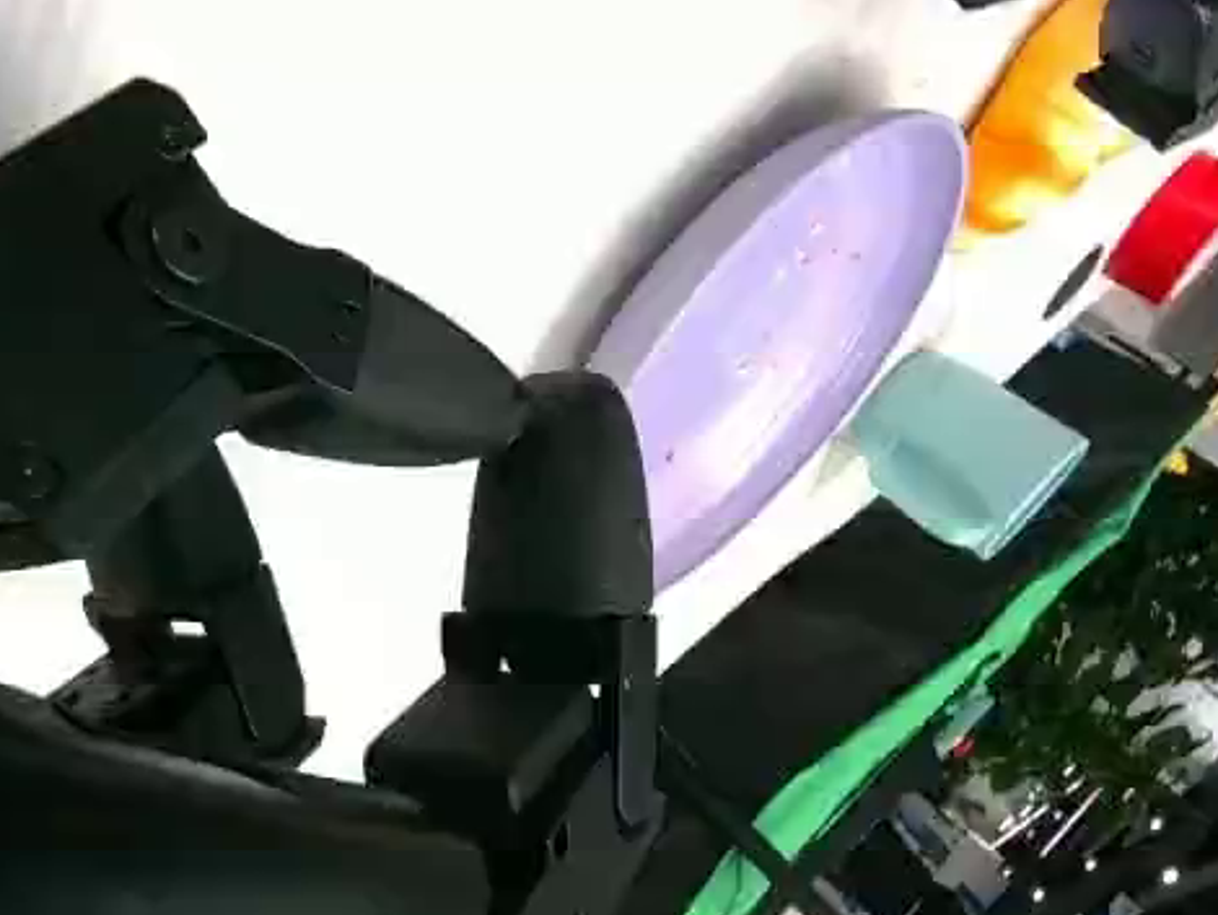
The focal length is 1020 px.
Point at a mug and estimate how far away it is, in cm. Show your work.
Pixel: (967, 447)
Endpoints: (909, 517), (1004, 390)
Apparent size = √((1004 − 909)² + (517 − 390)²) = 159 px
Actual size ≈ 8.0 cm
Depth = focal length × actual size ÷ apparent size = 1020 × 8.0 ÷ 159 = 51.3 cm
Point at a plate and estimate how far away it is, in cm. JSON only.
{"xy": [794, 304], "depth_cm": 37.0}
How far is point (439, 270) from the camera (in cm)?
22.1
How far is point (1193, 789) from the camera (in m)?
4.490
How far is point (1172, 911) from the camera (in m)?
4.746
